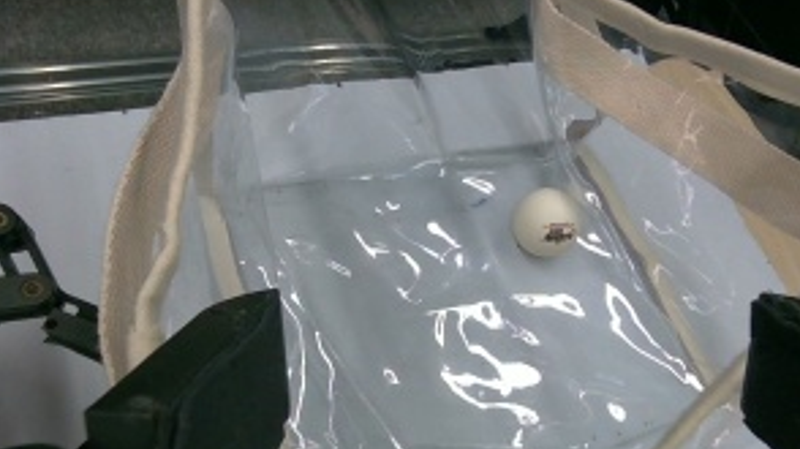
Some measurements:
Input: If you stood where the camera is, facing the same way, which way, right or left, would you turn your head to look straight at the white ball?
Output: right
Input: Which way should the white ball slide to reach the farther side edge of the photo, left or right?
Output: left
